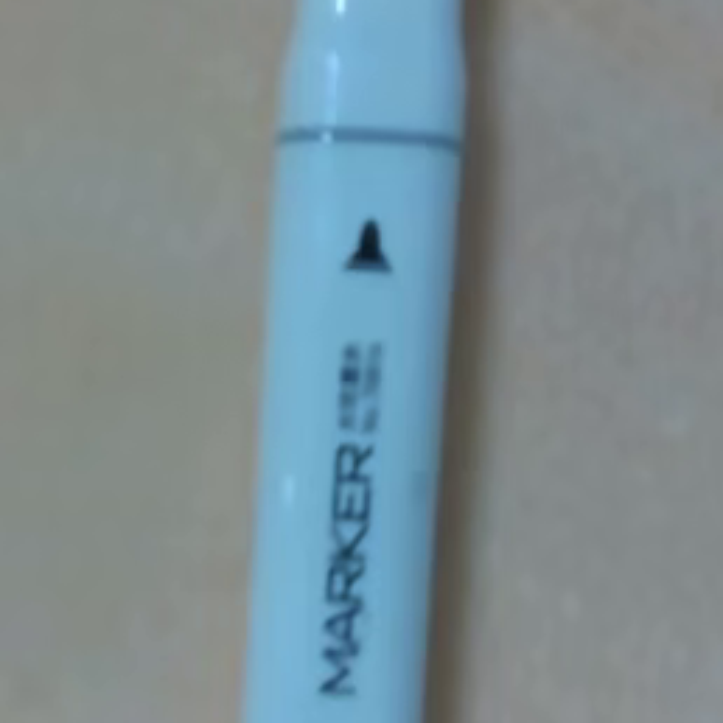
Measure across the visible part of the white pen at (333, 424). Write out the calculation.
Real size ≈ 1.5 cm
Opposite edges: (263, 421), (442, 431)
Apparent size = √((442 - 263)² + (431 - 421)²) = 179 px
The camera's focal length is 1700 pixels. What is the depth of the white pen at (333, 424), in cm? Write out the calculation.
Distance = focal length · real size / apparent size = 1700 · 1.5 / 179 = 14.2 cm
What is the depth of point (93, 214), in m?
0.149
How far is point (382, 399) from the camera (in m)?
0.137
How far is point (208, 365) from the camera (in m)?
0.150
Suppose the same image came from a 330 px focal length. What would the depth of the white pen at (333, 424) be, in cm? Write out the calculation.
Distance = focal length · real size / apparent size = 330 · 1.5 / 179 = 2.8 cm
